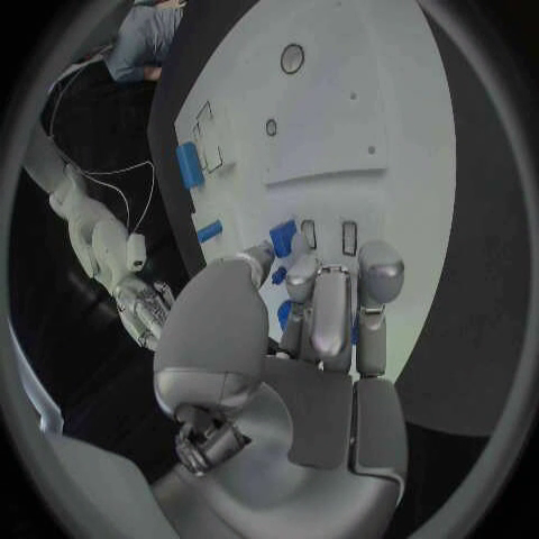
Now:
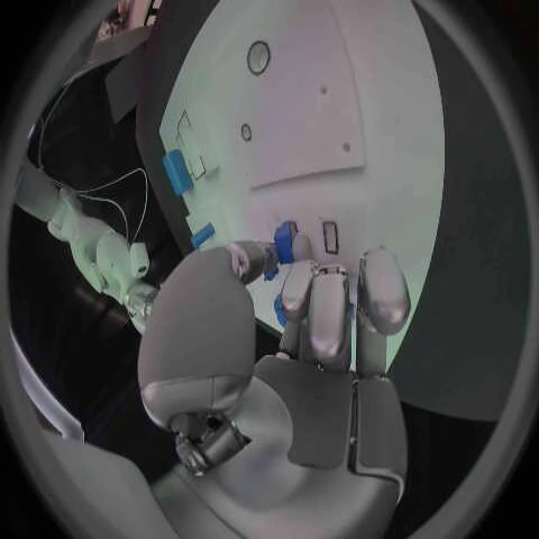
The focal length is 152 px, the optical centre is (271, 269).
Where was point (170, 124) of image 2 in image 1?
[188, 114]
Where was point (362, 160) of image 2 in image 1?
[385, 162]
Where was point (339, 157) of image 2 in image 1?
[363, 159]
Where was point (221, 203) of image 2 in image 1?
[233, 200]
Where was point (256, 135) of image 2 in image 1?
[281, 131]
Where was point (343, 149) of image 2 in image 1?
[367, 152]
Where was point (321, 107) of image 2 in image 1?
[350, 111]
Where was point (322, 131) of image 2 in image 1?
[349, 134]
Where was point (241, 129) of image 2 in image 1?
[267, 124]
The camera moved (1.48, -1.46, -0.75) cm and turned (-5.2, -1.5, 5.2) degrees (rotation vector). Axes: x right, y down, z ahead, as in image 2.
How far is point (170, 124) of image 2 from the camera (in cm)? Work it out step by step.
Same point in image 1: (188, 114)
Lens distortion: too large to triangulate
Estimated depth ≈ 17.7 cm
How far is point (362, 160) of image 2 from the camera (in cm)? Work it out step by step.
Same point in image 1: (385, 162)
Lens distortion: too large to triangulate
Estimated depth ≈ 7.2 cm
